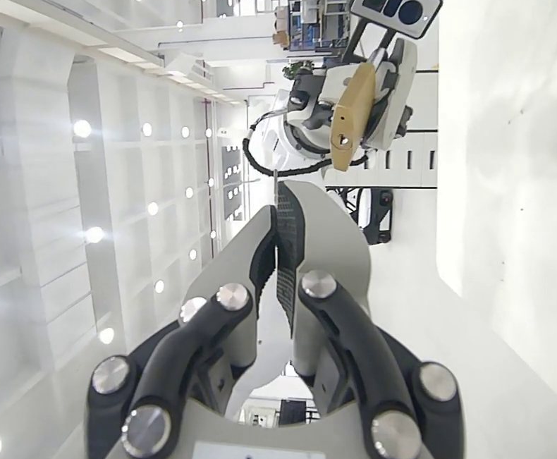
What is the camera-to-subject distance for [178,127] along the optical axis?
5.56m

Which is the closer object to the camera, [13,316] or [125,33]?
[13,316]

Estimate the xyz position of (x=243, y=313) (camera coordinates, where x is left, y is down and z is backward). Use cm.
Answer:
(0.8, 2.1, -8.5)

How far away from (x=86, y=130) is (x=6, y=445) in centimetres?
334.8

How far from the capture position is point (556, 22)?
0.27m

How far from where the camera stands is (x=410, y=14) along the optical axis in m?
0.25

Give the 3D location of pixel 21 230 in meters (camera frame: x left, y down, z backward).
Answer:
(2.500, 0.015, -3.091)

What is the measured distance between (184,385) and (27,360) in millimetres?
4268

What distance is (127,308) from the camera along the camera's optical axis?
177.51 inches

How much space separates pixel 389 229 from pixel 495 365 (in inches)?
74.89

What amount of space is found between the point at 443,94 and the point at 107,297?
4.54m

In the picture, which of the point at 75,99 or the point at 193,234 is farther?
the point at 193,234

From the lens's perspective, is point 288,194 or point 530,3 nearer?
point 288,194

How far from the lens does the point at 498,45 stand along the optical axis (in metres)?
0.36

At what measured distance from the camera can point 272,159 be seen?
0.37m

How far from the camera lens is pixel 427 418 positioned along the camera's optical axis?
0.07 metres

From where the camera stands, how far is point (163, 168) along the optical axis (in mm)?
5205

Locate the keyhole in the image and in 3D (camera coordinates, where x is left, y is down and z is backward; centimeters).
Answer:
(343, 137), at (-3.3, -4.6, -16.8)
